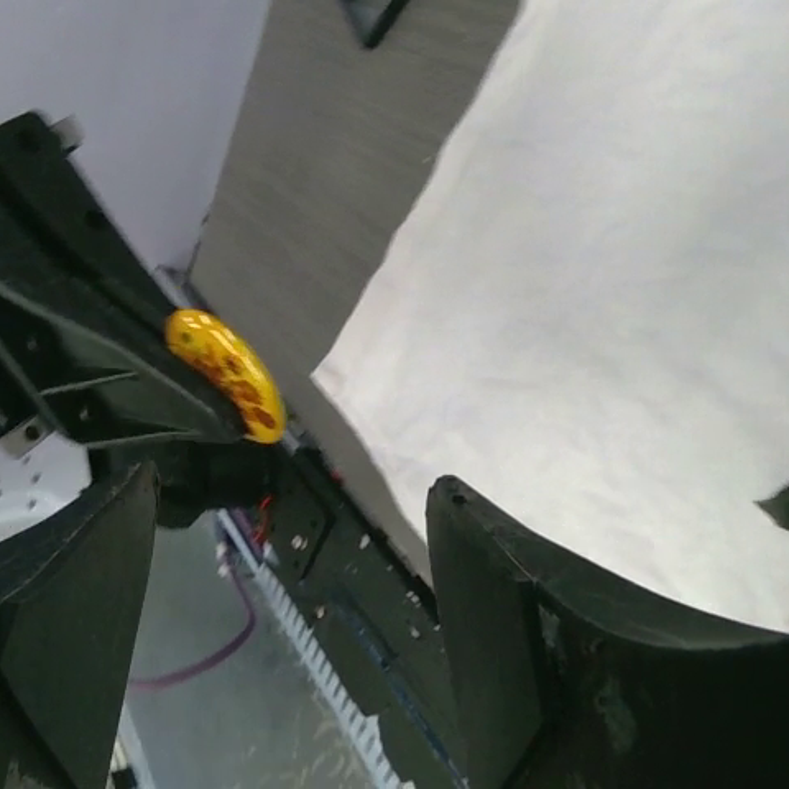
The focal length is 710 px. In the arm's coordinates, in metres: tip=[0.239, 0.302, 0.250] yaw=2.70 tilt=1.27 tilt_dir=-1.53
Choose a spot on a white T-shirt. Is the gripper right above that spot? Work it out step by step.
White T-shirt: pixel (707, 198)
Where the gripper would land: (782, 484)
Offset right in the image ≈ -0.017 m
Offset up in the image ≈ 0.122 m
Image right, in the arm's axes = (cos(yaw), sin(yaw)) = (cos(2.70), sin(2.70)) = (-0.904, 0.427)
Image up, in the arm's axes = (-sin(yaw), cos(yaw)) = (-0.427, -0.904)
Move = offset right × image right + offset up × image up = -0.017 × (-0.904, 0.427) + 0.122 × (-0.427, -0.904) = (-0.037, -0.118) m
New position = tip + move = (0.239, 0.302) + (-0.037, -0.118) = (0.202, 0.184) m
Length of the move = √((-0.037)² + (-0.118)²) = 0.124 m
Lined up (within 0.02 m)? 0.124 ≥ 0.02, so no
